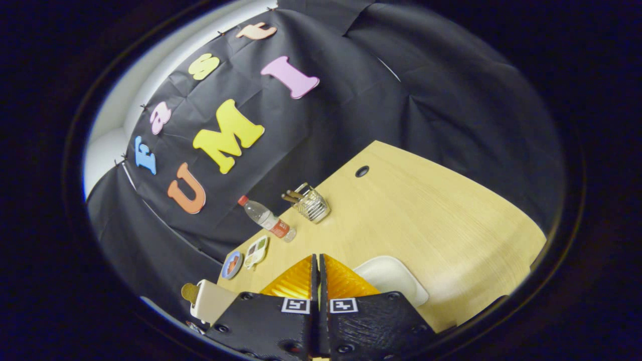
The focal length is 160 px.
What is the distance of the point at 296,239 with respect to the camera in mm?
517

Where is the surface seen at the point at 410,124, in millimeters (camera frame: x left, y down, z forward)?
(-454, -362, 726)

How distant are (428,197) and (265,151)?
2.419ft

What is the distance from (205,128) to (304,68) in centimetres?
63.0

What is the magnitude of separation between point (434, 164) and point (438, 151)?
2.043 ft

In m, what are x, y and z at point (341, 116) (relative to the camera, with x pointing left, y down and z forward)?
(-0.079, -0.378, 0.738)

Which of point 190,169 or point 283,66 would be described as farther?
point 190,169

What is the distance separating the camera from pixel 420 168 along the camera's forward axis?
36.9 centimetres

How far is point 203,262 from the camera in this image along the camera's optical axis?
0.777m

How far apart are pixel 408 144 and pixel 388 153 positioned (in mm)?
369

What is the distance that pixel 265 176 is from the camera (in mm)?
805

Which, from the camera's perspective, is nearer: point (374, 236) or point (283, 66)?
point (374, 236)

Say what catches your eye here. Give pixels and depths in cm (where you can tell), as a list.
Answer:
- wire basket (312, 204)
- white compartment tray (256, 250): 59.1 cm
- clear plastic bottle (266, 218)
- small blue plate (231, 264)
- white toaster (211, 301)
- wooden table (431, 220): 24.4 cm

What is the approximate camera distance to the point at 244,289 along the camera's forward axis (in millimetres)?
425

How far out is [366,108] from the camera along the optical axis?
711 mm

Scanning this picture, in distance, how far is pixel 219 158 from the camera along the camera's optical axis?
73.1 cm

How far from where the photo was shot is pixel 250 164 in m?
0.776

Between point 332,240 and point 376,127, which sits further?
point 376,127
